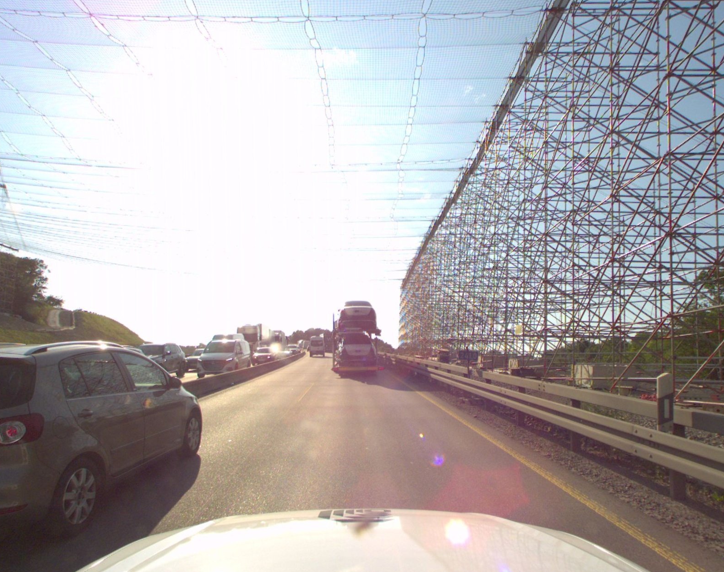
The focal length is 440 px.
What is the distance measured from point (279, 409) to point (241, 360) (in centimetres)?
1339

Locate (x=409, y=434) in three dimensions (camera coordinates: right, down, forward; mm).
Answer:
(806, 2452, 7275)

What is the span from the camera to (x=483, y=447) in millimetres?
6263

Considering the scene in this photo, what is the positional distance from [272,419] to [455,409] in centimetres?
419

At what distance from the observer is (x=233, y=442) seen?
6.72m

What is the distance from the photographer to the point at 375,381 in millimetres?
18251

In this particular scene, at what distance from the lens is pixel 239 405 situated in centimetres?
1087

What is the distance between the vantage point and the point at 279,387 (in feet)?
51.7

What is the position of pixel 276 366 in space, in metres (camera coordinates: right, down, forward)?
(-5.83, 5.39, 29.77)

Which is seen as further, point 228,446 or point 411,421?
point 411,421

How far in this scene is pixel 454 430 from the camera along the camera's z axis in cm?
758

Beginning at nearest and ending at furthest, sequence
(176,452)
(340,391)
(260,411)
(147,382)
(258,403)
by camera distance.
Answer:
(147,382)
(176,452)
(260,411)
(258,403)
(340,391)

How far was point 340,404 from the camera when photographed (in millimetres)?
11349

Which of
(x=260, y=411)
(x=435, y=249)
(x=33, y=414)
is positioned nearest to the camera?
(x=33, y=414)

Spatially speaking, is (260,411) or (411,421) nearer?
(411,421)

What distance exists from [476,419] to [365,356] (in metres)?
12.3

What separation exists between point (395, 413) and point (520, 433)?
3092 mm

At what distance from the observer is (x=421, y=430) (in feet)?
25.0

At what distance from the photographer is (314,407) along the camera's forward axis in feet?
35.1

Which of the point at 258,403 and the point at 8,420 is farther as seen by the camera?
the point at 258,403

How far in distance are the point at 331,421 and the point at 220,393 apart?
6.87 m

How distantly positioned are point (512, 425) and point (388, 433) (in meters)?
2.39

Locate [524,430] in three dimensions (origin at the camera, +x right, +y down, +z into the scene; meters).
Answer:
(2.85, 2.48, 7.63)
